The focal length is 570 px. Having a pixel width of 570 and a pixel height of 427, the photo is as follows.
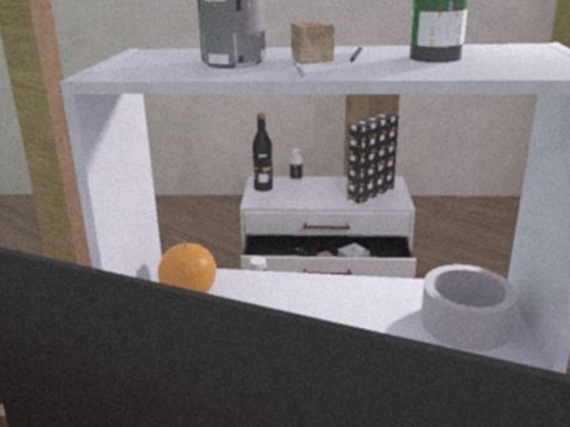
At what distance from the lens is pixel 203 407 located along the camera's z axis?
48.6cm

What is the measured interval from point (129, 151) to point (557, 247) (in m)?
0.462

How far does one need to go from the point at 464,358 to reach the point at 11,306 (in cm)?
40.6

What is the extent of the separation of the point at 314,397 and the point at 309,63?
307 mm

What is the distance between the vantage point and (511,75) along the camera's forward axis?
0.480m

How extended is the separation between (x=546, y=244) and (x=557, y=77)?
0.201 m

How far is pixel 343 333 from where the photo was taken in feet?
1.314

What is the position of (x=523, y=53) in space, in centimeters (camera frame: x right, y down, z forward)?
(23.2, -15.6, 56.6)

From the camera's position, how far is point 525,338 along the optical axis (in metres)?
0.643

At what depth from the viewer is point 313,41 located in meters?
0.543

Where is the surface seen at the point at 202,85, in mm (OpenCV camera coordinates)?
(-72, -113, 491)

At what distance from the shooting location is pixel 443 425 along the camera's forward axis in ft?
1.318

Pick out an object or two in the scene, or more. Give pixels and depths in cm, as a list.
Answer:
- jar (231, 7): 50.7 cm
- cube (313, 42): 54.4 cm

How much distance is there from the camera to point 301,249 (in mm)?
2174

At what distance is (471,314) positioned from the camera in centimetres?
60.5
